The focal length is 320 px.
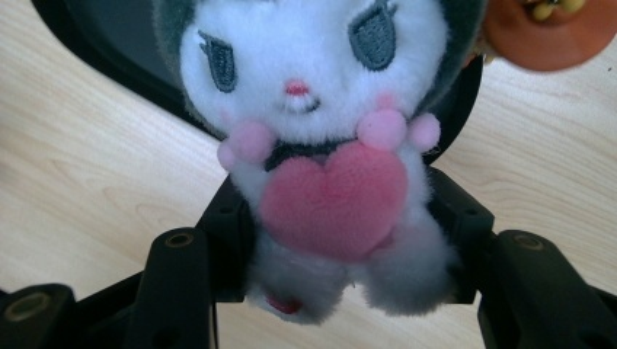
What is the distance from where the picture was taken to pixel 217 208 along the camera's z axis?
74mm

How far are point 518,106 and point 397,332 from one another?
0.633 feet

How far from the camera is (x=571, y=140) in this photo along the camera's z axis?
8.37 inches

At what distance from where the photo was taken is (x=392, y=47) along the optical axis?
54mm

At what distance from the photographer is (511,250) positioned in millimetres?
64

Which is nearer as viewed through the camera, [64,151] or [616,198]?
[616,198]

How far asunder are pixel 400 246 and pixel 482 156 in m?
0.185

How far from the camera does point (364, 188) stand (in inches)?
2.41

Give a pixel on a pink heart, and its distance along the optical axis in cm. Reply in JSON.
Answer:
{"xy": [335, 204], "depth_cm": 6.2}

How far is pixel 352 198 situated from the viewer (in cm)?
6.2

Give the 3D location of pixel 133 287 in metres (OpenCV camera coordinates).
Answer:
(-0.038, 0.024, 0.068)

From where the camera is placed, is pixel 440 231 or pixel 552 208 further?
pixel 552 208

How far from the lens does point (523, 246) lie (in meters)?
0.066

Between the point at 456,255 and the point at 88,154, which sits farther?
the point at 88,154

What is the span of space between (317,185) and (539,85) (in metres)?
0.217

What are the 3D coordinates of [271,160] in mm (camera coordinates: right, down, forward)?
(-8, -3, 67)

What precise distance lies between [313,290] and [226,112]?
0.045 metres

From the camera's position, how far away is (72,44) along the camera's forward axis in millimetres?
209
